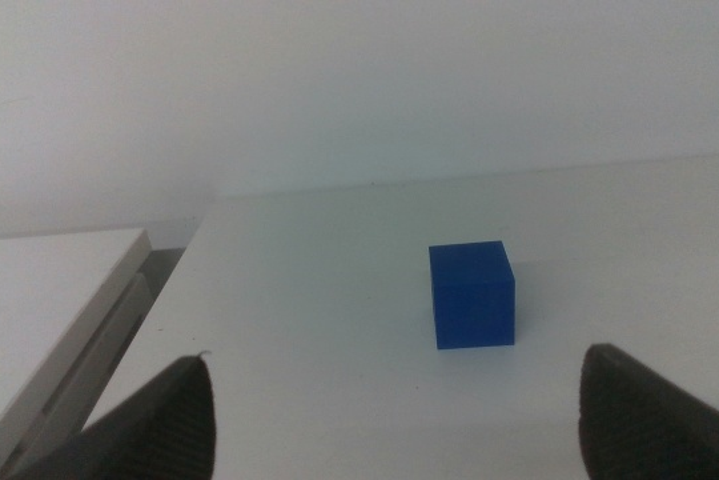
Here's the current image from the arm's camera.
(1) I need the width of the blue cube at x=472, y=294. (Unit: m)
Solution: Approximately 0.050 meters.
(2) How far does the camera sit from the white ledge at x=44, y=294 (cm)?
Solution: Maybe 52.1 centimeters.
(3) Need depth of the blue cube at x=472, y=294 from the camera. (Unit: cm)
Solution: Estimated at 37.3 centimeters.
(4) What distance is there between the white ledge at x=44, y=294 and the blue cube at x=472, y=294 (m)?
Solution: It comes to 0.377 meters.
